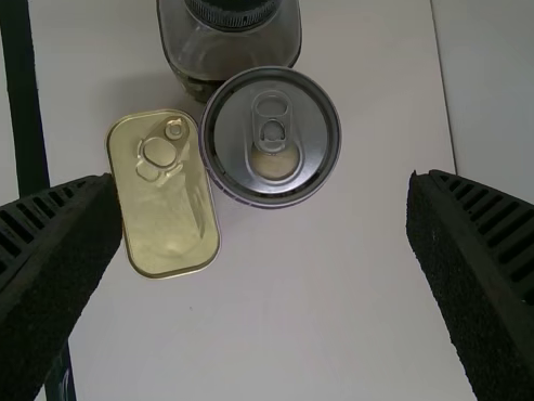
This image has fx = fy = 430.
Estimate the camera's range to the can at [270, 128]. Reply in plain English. 6.5 inches from the camera.
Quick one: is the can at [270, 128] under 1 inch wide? No.
